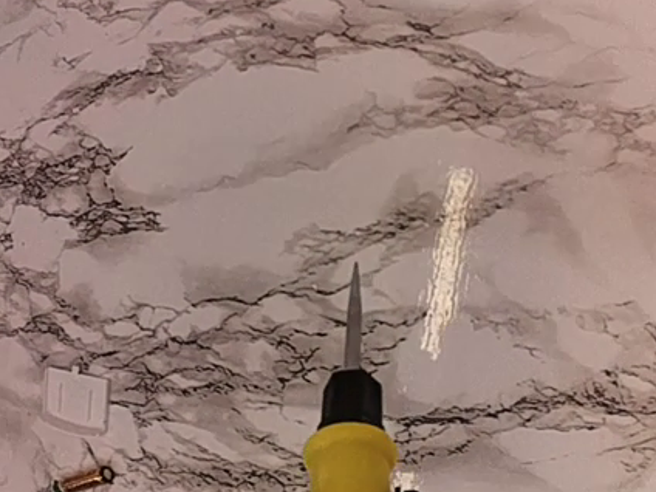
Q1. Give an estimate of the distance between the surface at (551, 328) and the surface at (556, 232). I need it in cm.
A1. The straight-line distance between the surface at (551, 328) and the surface at (556, 232) is 4.5 cm.

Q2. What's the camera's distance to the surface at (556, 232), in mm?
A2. The surface at (556, 232) is at a depth of 237 mm.

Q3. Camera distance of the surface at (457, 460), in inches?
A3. The distance from the camera to the surface at (457, 460) is 9.0 in.

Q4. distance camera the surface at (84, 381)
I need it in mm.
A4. In this image, the depth of the surface at (84, 381) is roughly 280 mm.

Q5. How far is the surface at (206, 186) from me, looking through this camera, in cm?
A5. The surface at (206, 186) has a depth from the camera of 28.3 cm.

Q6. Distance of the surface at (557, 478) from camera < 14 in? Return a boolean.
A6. True

